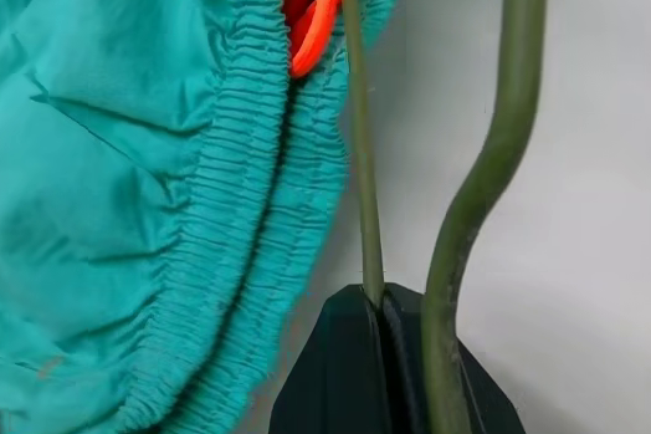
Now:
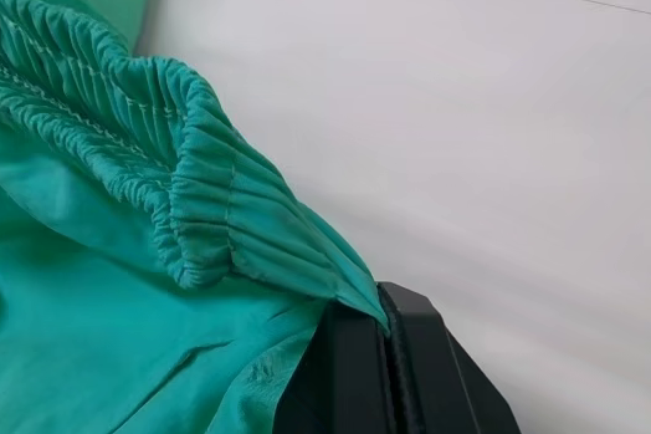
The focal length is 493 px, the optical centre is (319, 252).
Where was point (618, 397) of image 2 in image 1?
out of view
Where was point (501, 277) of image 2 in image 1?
out of view
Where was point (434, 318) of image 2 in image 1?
on the gripper
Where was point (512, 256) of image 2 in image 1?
out of view
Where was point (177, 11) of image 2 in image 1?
out of view
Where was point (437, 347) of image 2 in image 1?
on the gripper
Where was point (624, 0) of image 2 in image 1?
out of view
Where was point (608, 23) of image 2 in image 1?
out of view
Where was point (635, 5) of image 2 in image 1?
out of view
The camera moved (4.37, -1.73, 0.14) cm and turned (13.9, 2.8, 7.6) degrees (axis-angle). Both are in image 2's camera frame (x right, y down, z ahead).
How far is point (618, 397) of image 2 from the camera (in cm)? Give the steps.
Same point in image 1: out of view, so can't triangulate
Estimated depth ≈ 15.5 cm
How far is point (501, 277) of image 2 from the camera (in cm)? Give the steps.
Same point in image 1: out of view, so can't triangulate
Estimated depth ≈ 18.1 cm
